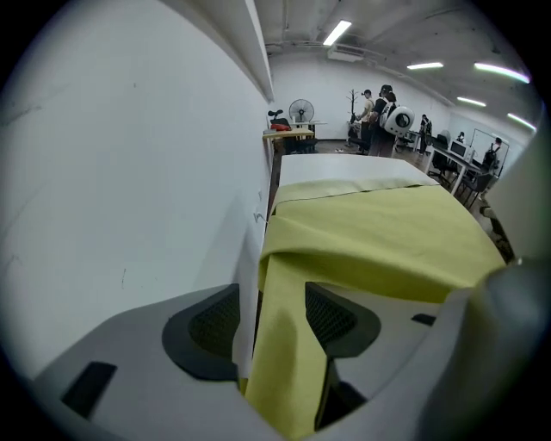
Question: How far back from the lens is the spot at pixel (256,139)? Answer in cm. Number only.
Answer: 109.4

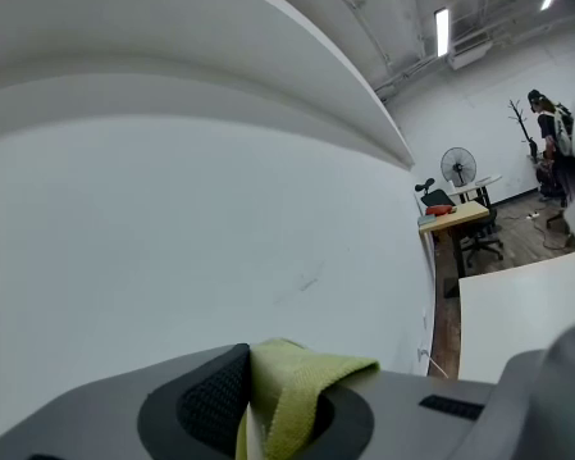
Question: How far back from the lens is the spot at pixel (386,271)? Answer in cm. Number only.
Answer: 60.0

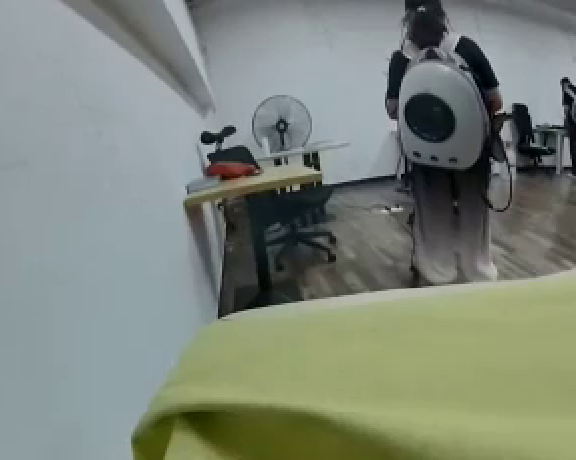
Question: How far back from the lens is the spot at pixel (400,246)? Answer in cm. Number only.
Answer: 236.0

